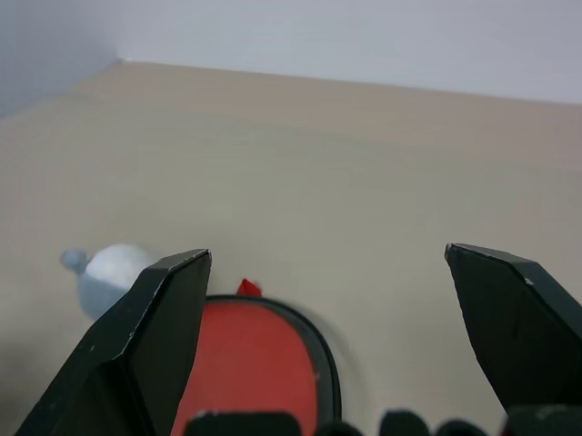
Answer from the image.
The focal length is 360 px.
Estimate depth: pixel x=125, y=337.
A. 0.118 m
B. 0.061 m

B

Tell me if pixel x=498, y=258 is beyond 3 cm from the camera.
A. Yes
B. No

A

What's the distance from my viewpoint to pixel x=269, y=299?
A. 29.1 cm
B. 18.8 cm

A

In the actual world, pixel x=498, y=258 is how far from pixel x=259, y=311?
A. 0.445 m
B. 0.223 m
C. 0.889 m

B

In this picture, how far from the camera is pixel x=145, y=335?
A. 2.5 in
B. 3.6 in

A

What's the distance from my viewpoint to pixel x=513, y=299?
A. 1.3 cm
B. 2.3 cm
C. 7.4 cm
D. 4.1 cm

C

